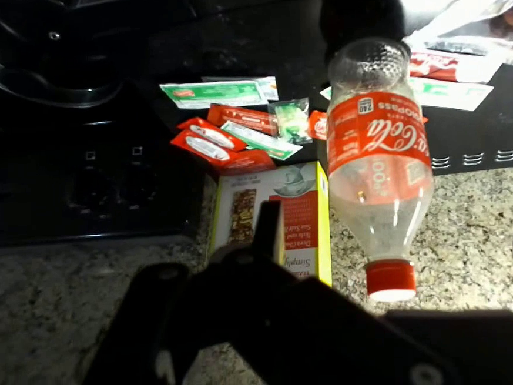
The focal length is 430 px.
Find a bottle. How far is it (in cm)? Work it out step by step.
Position in the image: (377, 143)
Edge pixels: (373, 38), (387, 301)
Apparent span = sqrt((387 - 373)^2 + (301 - 38)^2) = 263 px
Physical span ≈ 18.4 cm
Depth = focal length * physical span / apparent span = 430 * 18.4 / 263 = 30.1 cm
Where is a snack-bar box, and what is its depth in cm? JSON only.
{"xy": [293, 184], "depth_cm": 53.5}
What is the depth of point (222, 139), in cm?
49.6
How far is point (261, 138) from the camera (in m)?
0.494
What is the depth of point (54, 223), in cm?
62.1
